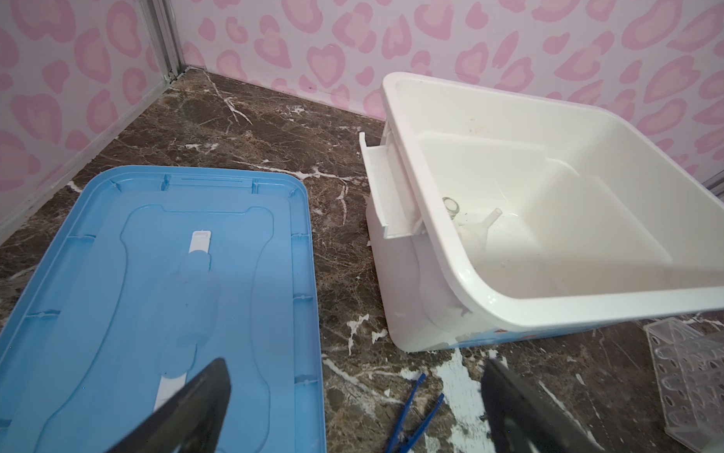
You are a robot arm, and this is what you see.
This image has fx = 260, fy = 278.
What is the distance between the camera and the spot at (72, 179)? Report lengths in m.
0.297 metres
What is the distance between the camera and the spot at (526, 21)? Report lengths in m.
0.435 metres
What is the distance between the camera and the spot at (302, 311)? Report lengths in m.
0.275 metres
What is the distance between the camera and the spot at (73, 191)? Report lengths in m.
0.290 metres
What is the distance between the camera and the spot at (355, 234)? Report lengths in m.
0.354 metres
What is the distance between the camera and the spot at (193, 346)? Report lengths in m.
0.232 metres
Tell me how far into the scene the spot at (569, 431) sits, measured from the camera. Report lengths in m.
0.064 metres
Give an estimate of the distance between the spot at (526, 21) and the spot at (569, 431). Report lengths in m.
0.561 metres
